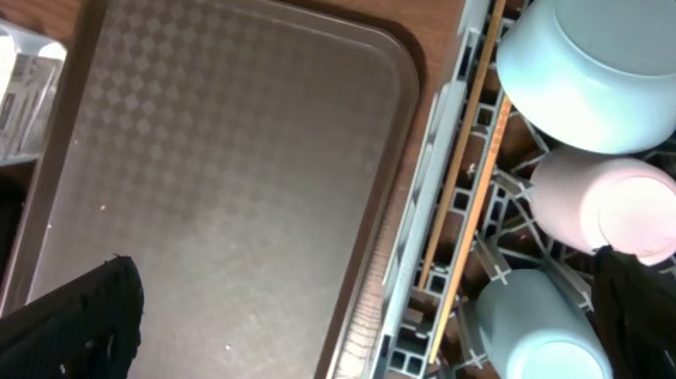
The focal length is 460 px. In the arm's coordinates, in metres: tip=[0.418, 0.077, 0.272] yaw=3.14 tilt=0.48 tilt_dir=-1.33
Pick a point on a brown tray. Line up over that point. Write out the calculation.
Brown tray: pixel (237, 97)
Spot straight below the gripper: (401, 181)
Gap right in the image ≈ -0.139 m
Gap up in the image ≈ 0.069 m
Image right, in the arm's axes = (cos(yaw), sin(yaw)) = (cos(3.14), sin(3.14)) = (-1.000, 0.002)
Image up, in the arm's axes = (-sin(yaw), cos(yaw)) = (-0.002, -1.000)
Move = gap right × image right + gap up × image up = -0.139 × (-1.000, 0.002) + 0.069 × (-0.002, -1.000) = (0.139, -0.069) m
Target = tip + move = (0.418, 0.077) + (0.139, -0.069) = (0.557, 0.008) m
Length of the move = √(0.139² + (-0.069)²) = 0.155 m
Lined up already (within 0.02 m)? 0.155 ≥ 0.02, so no
